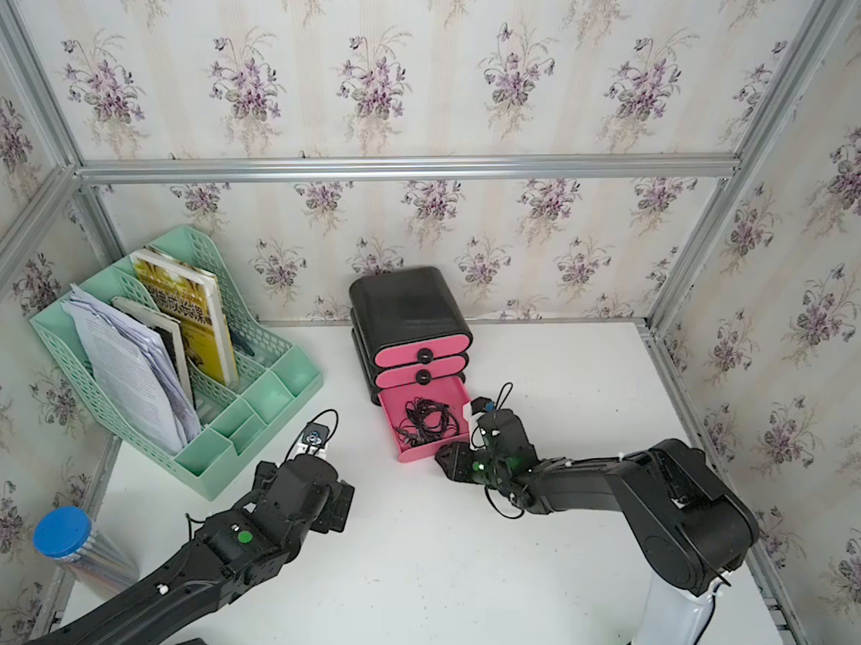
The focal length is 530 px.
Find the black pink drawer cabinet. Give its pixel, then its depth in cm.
(409, 327), 97.9 cm
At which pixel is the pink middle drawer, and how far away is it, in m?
(423, 373), 1.014 m
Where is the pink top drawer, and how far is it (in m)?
(422, 352), 0.969 m
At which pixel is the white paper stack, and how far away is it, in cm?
(161, 406), 87.6 cm
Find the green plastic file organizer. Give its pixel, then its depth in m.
(239, 419), 0.991 m
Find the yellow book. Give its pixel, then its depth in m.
(186, 292), 0.941 m
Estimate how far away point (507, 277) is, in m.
1.186
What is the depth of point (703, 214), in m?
1.052
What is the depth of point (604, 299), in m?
1.241
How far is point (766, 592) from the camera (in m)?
0.874
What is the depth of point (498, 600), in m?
0.853
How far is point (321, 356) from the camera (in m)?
1.196
